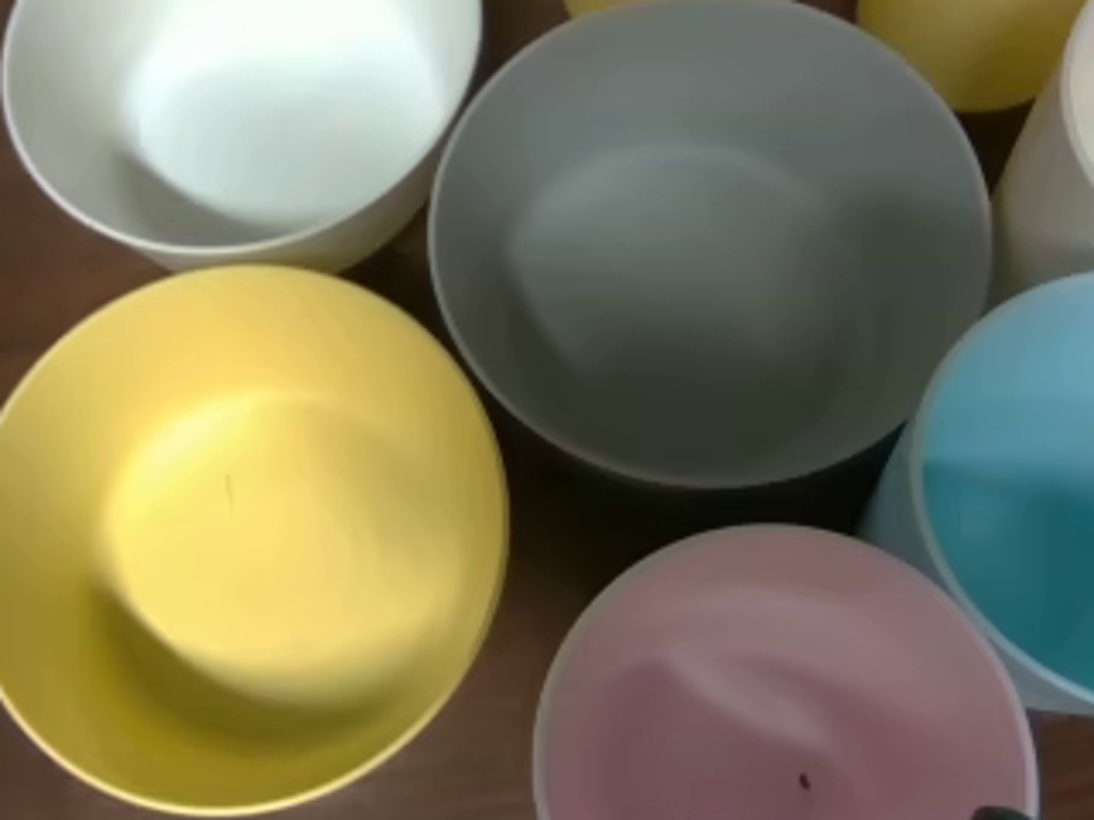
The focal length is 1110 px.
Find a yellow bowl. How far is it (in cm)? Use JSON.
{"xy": [234, 538], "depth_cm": 27.8}
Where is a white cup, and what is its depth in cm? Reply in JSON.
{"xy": [244, 42], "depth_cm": 31.7}
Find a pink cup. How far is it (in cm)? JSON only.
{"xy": [781, 729], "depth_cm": 24.8}
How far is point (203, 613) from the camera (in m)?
0.274
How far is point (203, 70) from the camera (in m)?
0.316
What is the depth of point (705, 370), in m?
0.276
